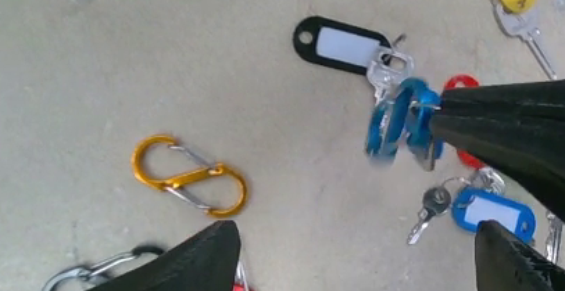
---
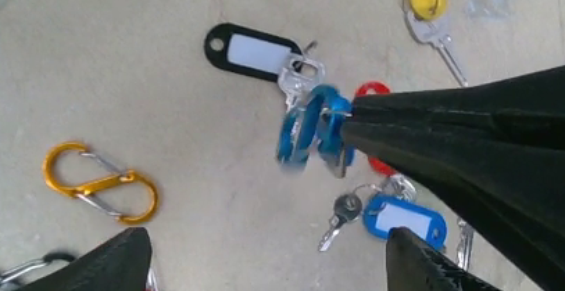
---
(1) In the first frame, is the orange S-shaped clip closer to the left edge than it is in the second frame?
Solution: no
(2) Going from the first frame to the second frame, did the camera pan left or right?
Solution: right
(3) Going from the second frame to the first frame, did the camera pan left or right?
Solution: left
